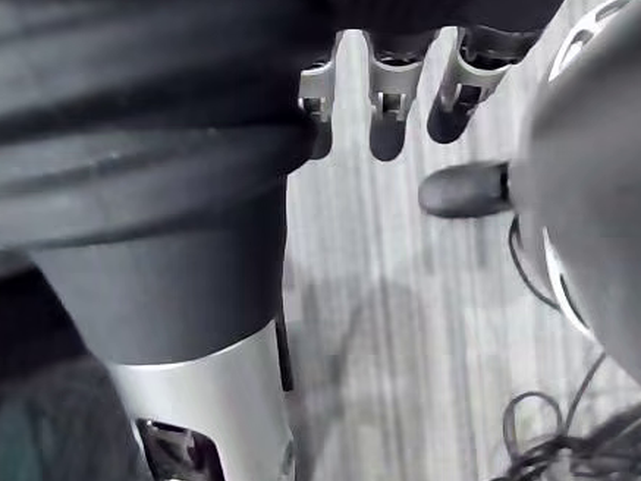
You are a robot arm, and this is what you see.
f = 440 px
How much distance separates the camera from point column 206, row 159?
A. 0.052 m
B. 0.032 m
A
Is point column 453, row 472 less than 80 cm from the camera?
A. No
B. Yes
B
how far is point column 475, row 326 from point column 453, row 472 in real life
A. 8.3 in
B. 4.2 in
A
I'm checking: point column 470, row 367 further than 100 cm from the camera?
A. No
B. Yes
A
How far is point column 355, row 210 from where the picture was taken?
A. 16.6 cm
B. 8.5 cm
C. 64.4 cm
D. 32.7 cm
C
